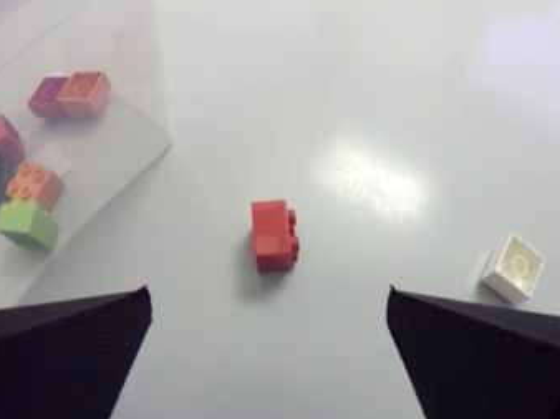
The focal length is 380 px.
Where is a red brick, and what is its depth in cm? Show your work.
Pixel: (274, 237)
Endpoints: (252, 237), (296, 235)
Span in the image = √((296 − 252)² + (237 − 235)²) = 44 px
Real span ≈ 2.4 cm
Depth = focal length × real span ÷ span in the image = 380 × 2.4 ÷ 44 = 20.7 cm
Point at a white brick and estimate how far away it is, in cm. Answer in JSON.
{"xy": [512, 269], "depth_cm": 19.3}
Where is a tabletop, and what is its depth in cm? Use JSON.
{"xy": [418, 67], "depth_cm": 29.7}
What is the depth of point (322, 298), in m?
0.211
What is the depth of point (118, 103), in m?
0.188
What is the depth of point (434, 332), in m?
0.077
